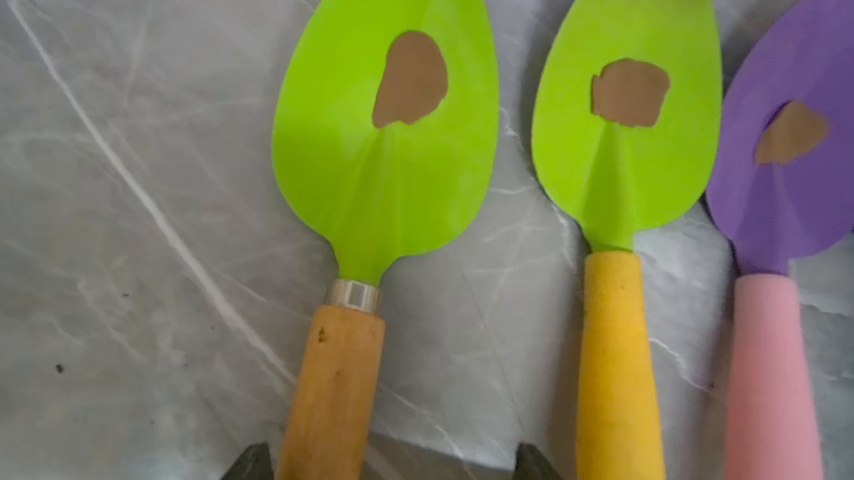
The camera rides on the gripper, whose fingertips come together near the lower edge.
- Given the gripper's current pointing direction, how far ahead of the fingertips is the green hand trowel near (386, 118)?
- roughly 2.8 in
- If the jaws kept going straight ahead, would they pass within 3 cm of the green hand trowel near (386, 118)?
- no
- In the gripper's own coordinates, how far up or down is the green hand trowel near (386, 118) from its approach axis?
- up 2.5 in
